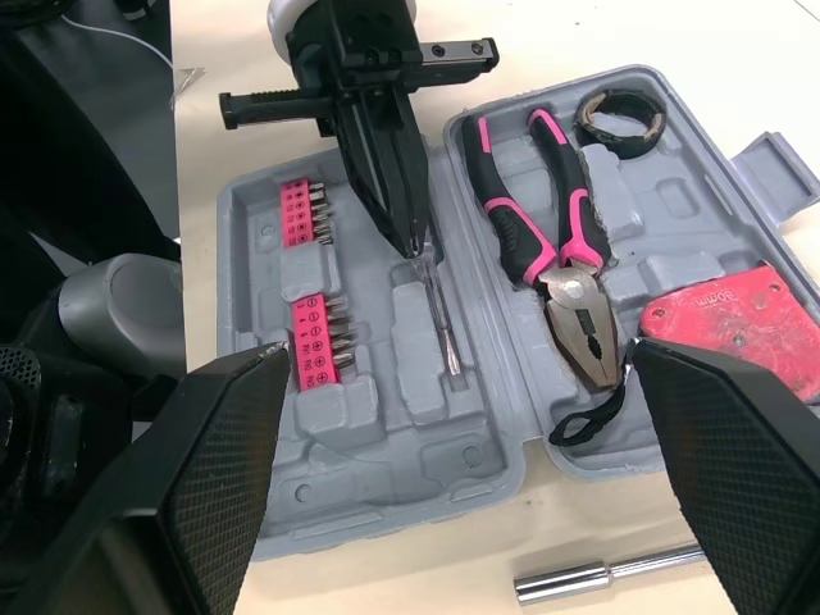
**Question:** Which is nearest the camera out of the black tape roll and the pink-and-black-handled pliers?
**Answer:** the pink-and-black-handled pliers

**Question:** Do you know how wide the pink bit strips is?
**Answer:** 1.6 centimetres

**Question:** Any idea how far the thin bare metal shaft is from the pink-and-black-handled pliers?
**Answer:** 4.7 centimetres

